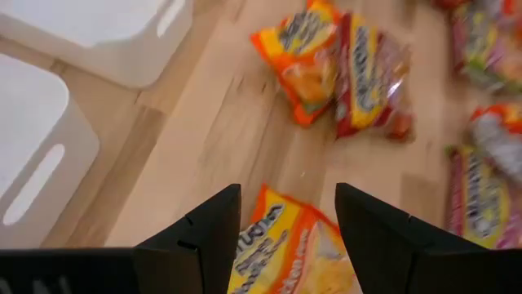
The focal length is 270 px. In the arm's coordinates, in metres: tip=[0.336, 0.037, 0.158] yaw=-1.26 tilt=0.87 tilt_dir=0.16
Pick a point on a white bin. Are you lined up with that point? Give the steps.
White bin: pixel (50, 143)
Spot straight below the gripper: (250, 245)
Offset right in the picture ≈ -0.144 m
Offset up in the picture ≈ 0.053 m
Picture right, in the arm's axes = (cos(yaw), sin(yaw)) = (cos(-1.26), sin(-1.26)) = (0.306, -0.952)
Picture up, in the arm's axes = (-sin(yaw), cos(yaw)) = (0.952, 0.306)
Move = offset right × picture right + offset up × picture up = -0.144 × (0.306, -0.952) + 0.053 × (0.952, 0.306) = (0.006, 0.153) m
New position = tip + move = (0.336, 0.037) + (0.006, 0.153) = (0.342, 0.190) m
Distance to move = √(0.006² + 0.153²) = 0.153 m
Lined up (within 0.02 m)? 0.153 ≥ 0.02, so no
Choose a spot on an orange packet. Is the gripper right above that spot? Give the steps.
Orange packet: pixel (296, 45)
Spot straight below the gripper: (250, 245)
Offset right in the picture ≈ 0.041 m
Offset up in the picture ≈ 0.205 m
Picture right, in the arm's axes = (cos(yaw), sin(yaw)) = (cos(-1.26), sin(-1.26)) = (0.306, -0.952)
Picture up, in the arm's axes = (-sin(yaw), cos(yaw)) = (0.952, 0.306)
Move = offset right × picture right + offset up × picture up = 0.041 × (0.306, -0.952) + 0.205 × (0.952, 0.306) = (0.208, 0.024) m
New position = tip + move = (0.336, 0.037) + (0.208, 0.024) = (0.544, 0.061) m
Distance to move = √(0.208² + 0.024²) = 0.209 m
Lined up (within 0.02 m)? 0.209 ≥ 0.02, so no
